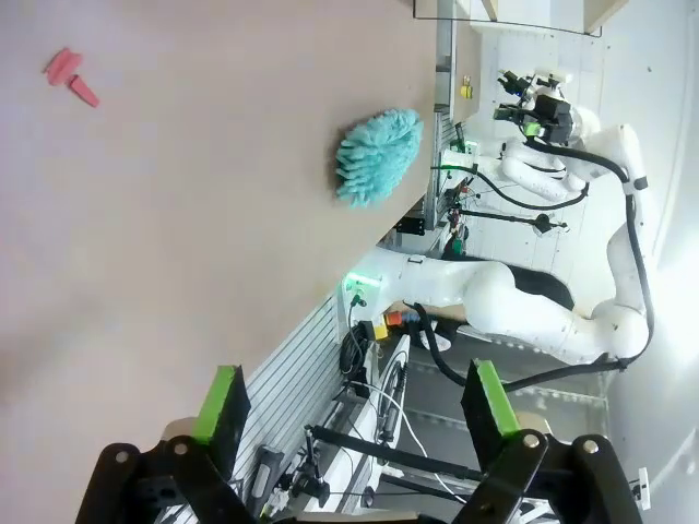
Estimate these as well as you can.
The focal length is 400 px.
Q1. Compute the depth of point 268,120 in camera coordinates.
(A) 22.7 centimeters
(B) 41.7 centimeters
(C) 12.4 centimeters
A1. B

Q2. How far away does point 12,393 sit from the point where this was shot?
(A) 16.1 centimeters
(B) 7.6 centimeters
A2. A

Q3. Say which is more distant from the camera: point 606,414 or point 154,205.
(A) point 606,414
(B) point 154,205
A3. A

